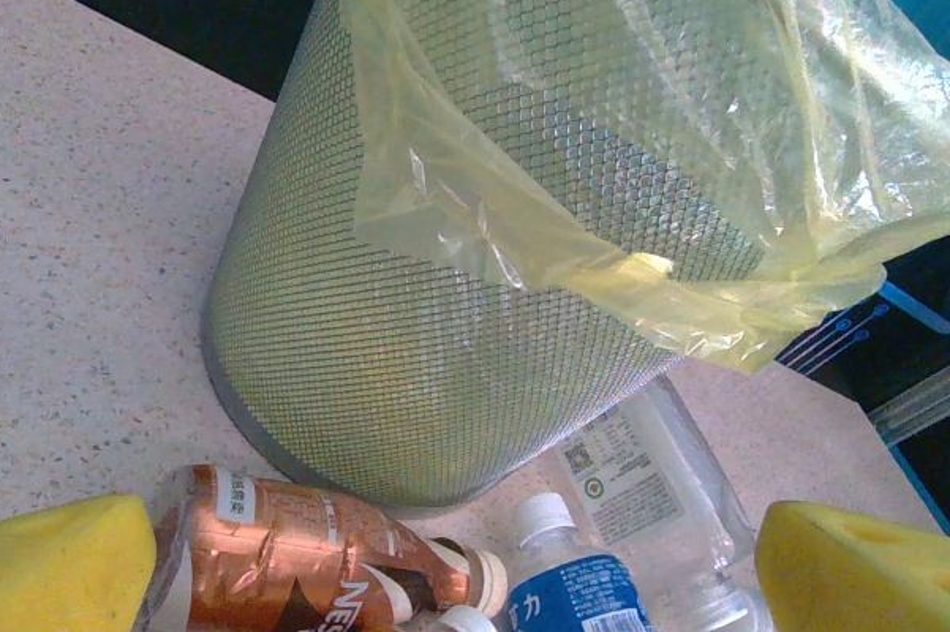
How far do I shift left or right to line up with the white-capped bottle located at (582, 629)?
Answer: Looks like 5.8 cm right.
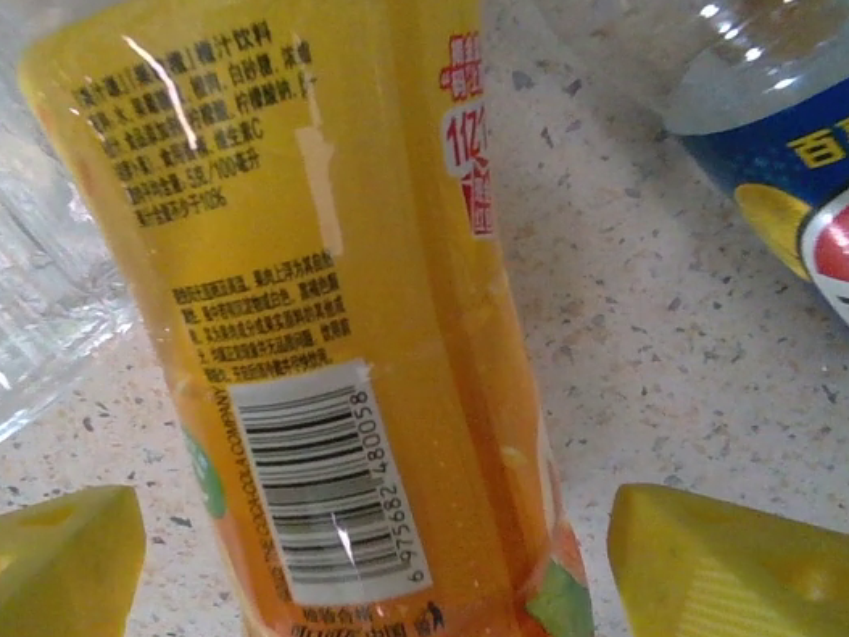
How far do I shift left or right to line up with the yellow label?
Answer: Looks like 1.1 cm left.
